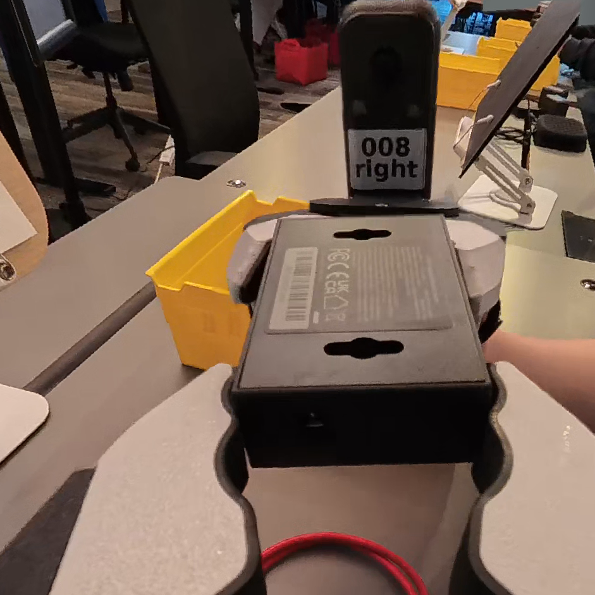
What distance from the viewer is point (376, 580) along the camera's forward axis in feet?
1.046

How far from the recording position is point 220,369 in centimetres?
12.2

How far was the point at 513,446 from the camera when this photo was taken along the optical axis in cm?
8.8

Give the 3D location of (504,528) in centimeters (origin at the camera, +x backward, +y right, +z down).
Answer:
(-7.0, 3.2, 3.5)

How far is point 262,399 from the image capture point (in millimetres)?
106

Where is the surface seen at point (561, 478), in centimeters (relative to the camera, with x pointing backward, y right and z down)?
(-7.9, 4.6, 3.1)

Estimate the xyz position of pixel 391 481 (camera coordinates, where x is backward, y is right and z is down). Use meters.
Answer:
(-0.393, 0.078, 0.152)

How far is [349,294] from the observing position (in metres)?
0.131

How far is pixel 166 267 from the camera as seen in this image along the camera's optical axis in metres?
0.478

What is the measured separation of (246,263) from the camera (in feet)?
0.537

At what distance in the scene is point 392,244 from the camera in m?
0.150

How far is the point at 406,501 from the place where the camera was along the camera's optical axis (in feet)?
1.233
